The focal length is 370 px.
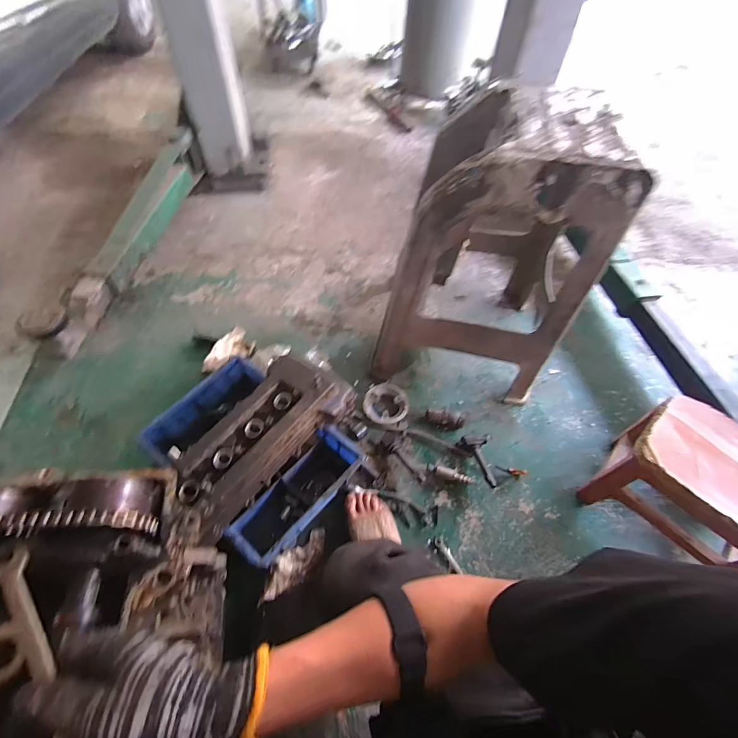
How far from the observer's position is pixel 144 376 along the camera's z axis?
106.4 cm

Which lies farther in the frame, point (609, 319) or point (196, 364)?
point (609, 319)

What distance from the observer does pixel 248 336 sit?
3.712 ft

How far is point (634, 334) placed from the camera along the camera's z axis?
3.978 feet

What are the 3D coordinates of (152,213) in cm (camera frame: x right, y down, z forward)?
(-79.2, -55.8, 135.1)

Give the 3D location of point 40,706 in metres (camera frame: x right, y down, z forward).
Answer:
(-0.200, 0.206, 0.203)

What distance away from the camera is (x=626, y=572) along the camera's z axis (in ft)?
0.823

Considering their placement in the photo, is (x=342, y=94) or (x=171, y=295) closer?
(x=171, y=295)

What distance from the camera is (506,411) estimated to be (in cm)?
104.0

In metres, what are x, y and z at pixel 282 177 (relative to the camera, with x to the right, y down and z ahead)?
(-0.391, -0.842, 1.680)

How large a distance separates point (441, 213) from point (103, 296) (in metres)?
1.026

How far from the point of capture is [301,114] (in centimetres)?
209.7

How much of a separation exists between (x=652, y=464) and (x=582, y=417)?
0.318m

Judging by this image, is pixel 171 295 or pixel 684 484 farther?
pixel 171 295

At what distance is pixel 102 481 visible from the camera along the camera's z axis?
1.029 ft

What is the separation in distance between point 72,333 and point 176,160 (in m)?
0.863

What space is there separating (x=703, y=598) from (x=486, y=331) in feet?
2.428

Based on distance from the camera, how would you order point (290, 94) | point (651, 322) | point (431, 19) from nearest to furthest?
point (651, 322), point (431, 19), point (290, 94)

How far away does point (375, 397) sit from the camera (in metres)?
1.010

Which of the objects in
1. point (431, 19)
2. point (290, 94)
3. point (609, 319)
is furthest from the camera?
point (290, 94)

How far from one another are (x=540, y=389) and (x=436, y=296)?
0.433m

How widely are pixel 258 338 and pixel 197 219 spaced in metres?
0.723

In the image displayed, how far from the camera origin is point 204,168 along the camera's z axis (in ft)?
5.205
